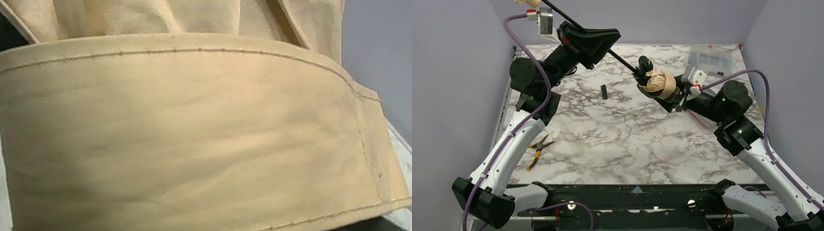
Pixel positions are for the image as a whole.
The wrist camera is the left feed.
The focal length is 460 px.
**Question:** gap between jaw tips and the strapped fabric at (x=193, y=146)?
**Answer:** 6.7 cm

